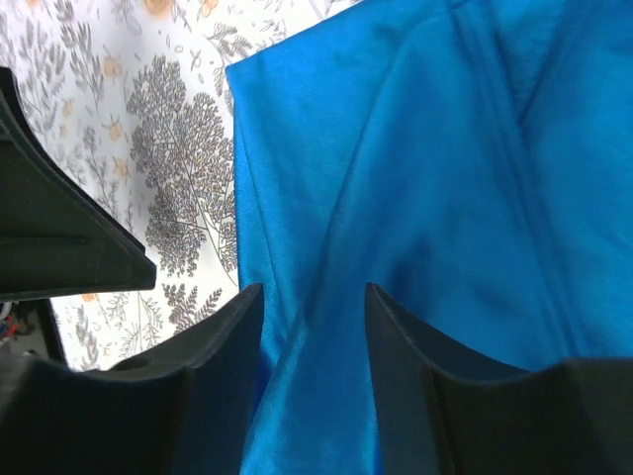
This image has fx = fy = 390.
| which nearer pixel (474, 384) vs pixel (452, 300) | pixel (474, 384) |
| depth order pixel (442, 62) vs pixel (229, 242) - farther | pixel (229, 242) |
| pixel (456, 161) camera depth (inches) | 6.1 |
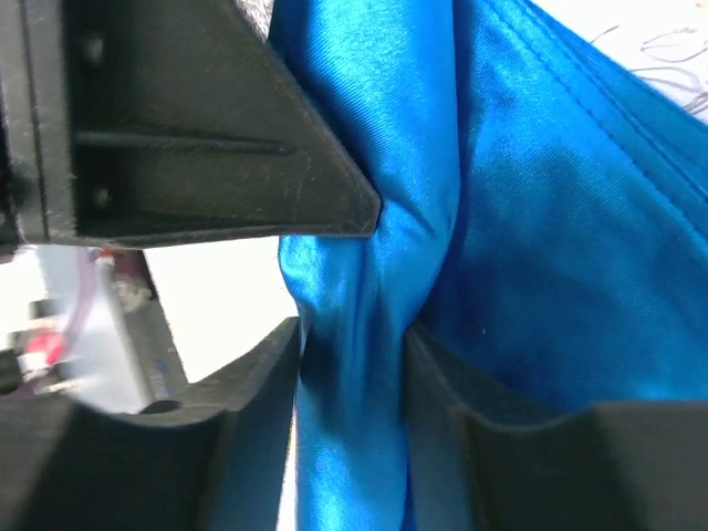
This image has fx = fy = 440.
| which nearer pixel (66, 256) vs pixel (129, 127) | pixel (129, 127) |
| depth order pixel (673, 196) vs pixel (170, 299) - farther | pixel (170, 299) |
| pixel (163, 349) camera depth (inches) | 13.3 |
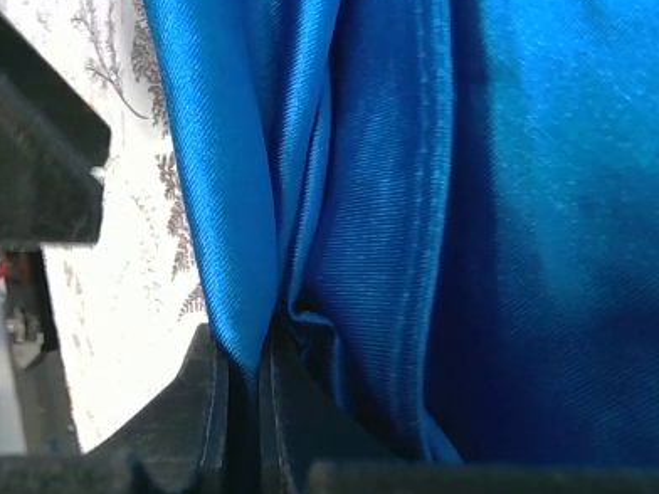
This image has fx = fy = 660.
| which nearer pixel (340, 299) vs pixel (552, 390) | pixel (552, 390) |
| pixel (352, 318) camera depth (inches) | 4.9 |
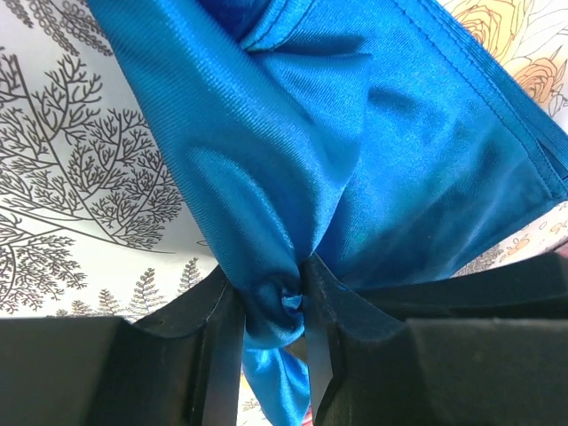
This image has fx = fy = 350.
| which nearer pixel (412, 291) vs pixel (257, 246) | pixel (257, 246) |
| pixel (118, 45) camera depth (inches) | 3.1 |
